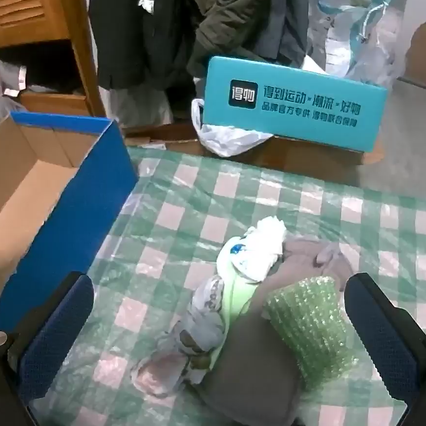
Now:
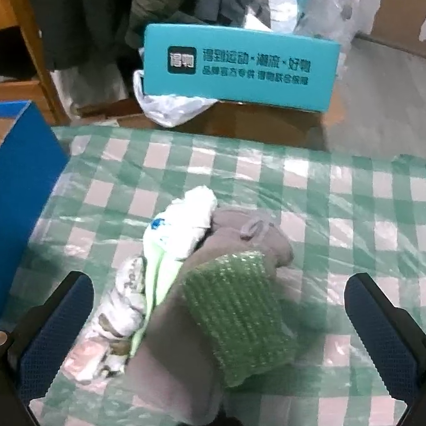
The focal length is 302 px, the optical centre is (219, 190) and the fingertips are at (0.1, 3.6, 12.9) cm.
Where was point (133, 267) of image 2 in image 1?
[214, 287]
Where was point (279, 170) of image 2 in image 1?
[337, 206]
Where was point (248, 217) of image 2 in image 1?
[321, 246]
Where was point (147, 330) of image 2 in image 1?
[226, 346]
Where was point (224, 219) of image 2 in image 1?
[297, 247]
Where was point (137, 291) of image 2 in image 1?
[215, 310]
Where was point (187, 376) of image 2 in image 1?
[268, 387]
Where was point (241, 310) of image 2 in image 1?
[319, 327]
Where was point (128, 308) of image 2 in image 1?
[209, 326]
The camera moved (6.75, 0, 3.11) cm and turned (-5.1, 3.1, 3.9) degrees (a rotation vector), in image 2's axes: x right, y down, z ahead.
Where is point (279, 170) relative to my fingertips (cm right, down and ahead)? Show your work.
Same point in image 1: (337, 206)
Lens distortion: too large to triangulate
Depth by eye ≈ 37.4 cm
Right of the camera = (x − centre x) × depth ÷ focal length = (279 − 219) × 37.4 ÷ 302 = 7.4 cm
Down from the camera = (y − centre y) × depth ÷ focal length = (170 − 190) × 37.4 ÷ 302 = -2.5 cm
From the fingertips = (right, down, depth) − fingertips = (7.4, -2.5, 37.4) − (0.1, 3.6, 12.9) = (7.3, -6.1, 24.5) cm
Between the fingers? no
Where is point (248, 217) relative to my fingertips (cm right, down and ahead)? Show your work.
Same point in image 1: (321, 246)
Lens distortion: too large to triangulate
Depth by eye ≈ 29.3 cm
Right of the camera = (x − centre x) × depth ÷ focal length = (248 − 219) × 29.3 ÷ 302 = 2.8 cm
Down from the camera = (y − centre y) × depth ÷ focal length = (217 − 190) × 29.3 ÷ 302 = 2.6 cm
From the fingertips = (right, down, depth) − fingertips = (2.8, 2.6, 29.3) − (0.1, 3.6, 12.9) = (2.7, -1.0, 16.4) cm
Between the fingers? no
